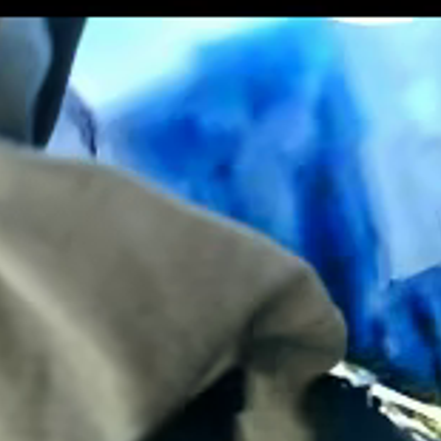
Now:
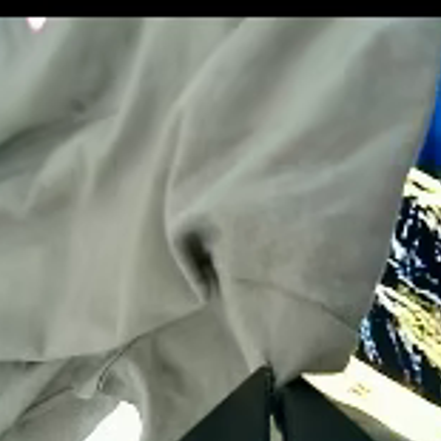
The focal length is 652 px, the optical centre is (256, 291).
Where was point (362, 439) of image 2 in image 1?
on the gripper
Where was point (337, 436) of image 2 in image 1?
on the gripper
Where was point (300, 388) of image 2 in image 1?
on the gripper
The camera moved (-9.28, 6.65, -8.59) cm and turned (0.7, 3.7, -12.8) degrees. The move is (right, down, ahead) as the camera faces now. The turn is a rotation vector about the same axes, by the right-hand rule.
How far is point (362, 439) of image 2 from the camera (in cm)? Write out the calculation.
In image 1: it moves with the camera, so can't triangulate
Estimated depth ≈ 14.3 cm
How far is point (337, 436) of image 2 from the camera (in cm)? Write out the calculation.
In image 1: it moves with the camera, so can't triangulate
Estimated depth ≈ 14.6 cm
